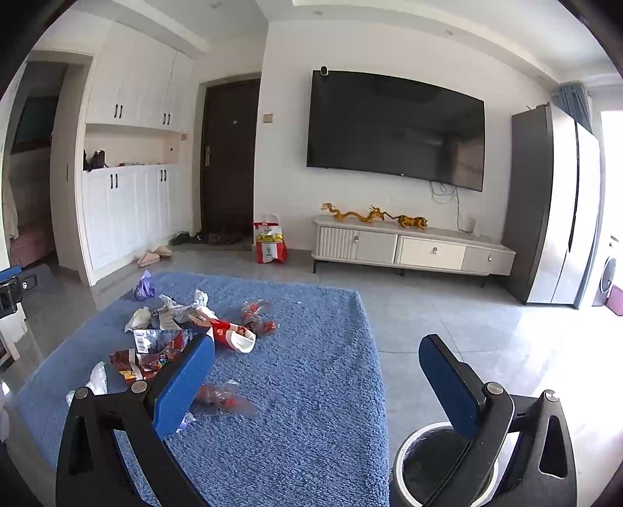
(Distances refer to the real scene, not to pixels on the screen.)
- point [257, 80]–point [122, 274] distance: 2.50 meters.
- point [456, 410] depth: 0.07 meters.
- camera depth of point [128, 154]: 1.70 meters.
